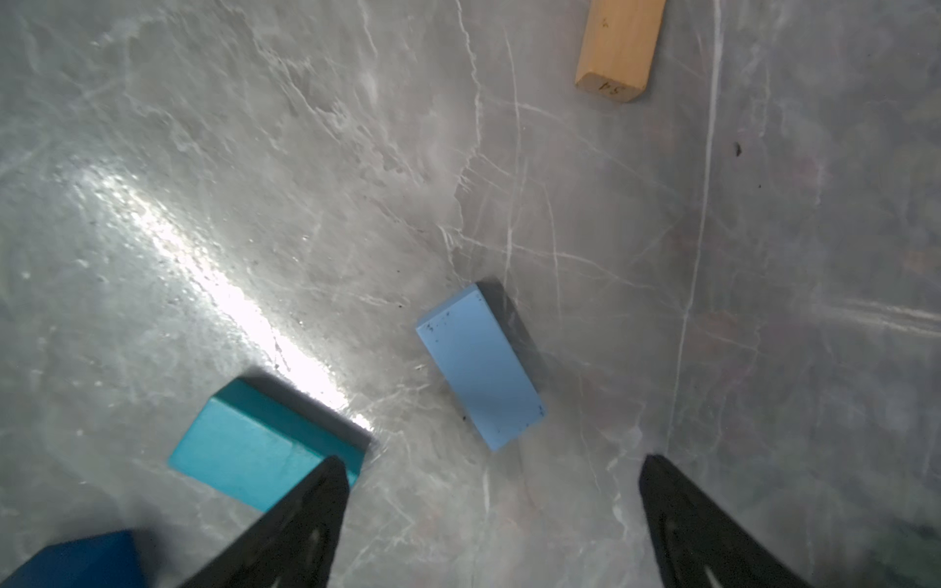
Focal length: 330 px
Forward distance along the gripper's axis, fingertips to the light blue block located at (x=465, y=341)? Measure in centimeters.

The gripper's remaining advance to be level with the light blue block located at (x=465, y=341) is 4.7 centimeters.

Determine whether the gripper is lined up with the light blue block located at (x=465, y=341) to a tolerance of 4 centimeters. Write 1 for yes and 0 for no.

1

